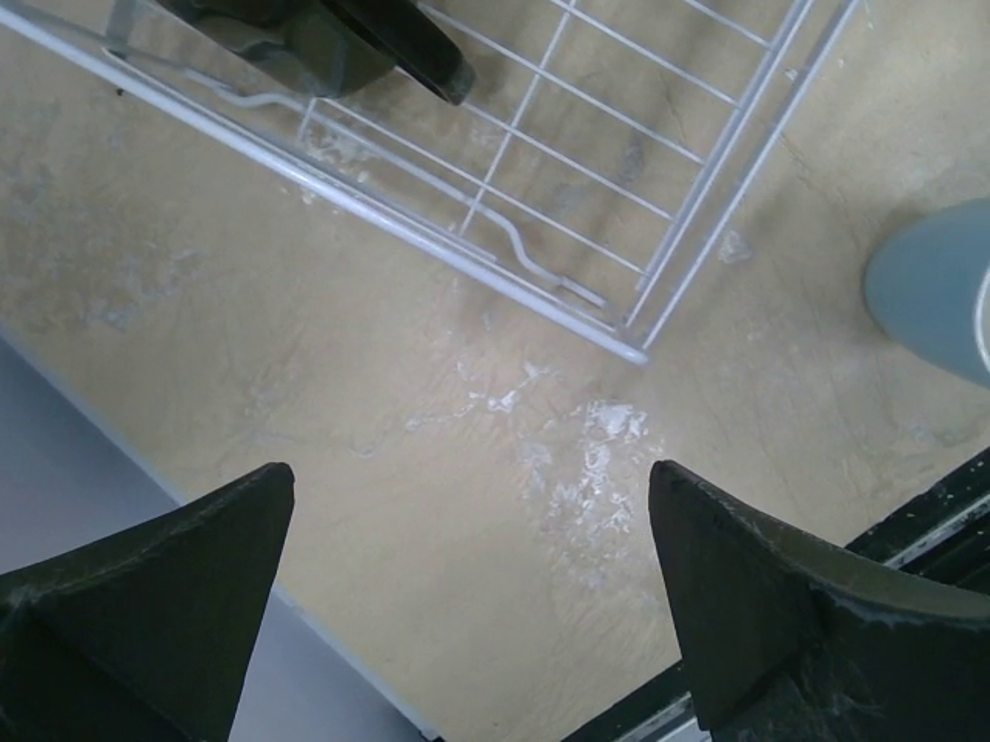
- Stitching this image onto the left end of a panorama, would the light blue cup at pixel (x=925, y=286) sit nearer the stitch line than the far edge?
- Yes.
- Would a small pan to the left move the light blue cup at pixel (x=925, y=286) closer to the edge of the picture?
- Yes.
